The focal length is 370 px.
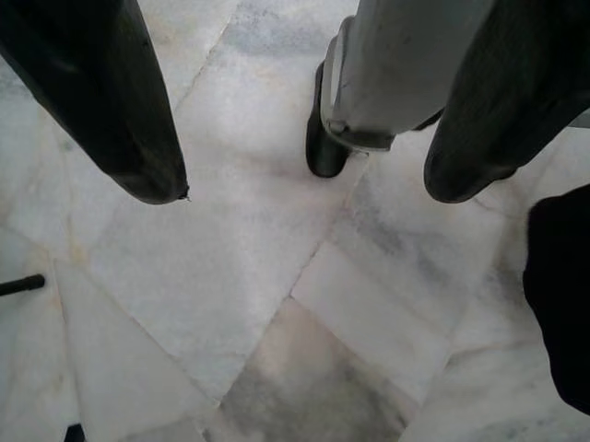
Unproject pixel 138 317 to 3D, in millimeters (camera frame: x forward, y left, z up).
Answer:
(603, 257, -150)

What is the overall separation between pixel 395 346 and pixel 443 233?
208 mm

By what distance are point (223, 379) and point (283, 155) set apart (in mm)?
386

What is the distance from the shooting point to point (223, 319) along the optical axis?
23.91 inches

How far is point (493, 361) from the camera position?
2.068 feet

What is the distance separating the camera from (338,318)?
0.615m

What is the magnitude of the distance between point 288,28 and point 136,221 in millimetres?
396

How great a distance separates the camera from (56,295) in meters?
0.598

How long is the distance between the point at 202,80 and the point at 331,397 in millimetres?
566

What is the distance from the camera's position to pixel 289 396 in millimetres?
618

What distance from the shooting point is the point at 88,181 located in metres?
0.593

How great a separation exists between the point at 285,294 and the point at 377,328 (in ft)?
0.545

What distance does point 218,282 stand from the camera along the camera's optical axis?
1.984ft

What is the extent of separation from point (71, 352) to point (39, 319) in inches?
2.93

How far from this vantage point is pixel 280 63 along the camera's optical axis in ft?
1.937

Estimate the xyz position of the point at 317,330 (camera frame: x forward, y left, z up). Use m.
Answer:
(0.614, -0.037, -0.173)

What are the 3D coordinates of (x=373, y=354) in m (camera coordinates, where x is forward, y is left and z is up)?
(0.620, -0.133, -0.216)

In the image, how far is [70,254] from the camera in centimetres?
59.7
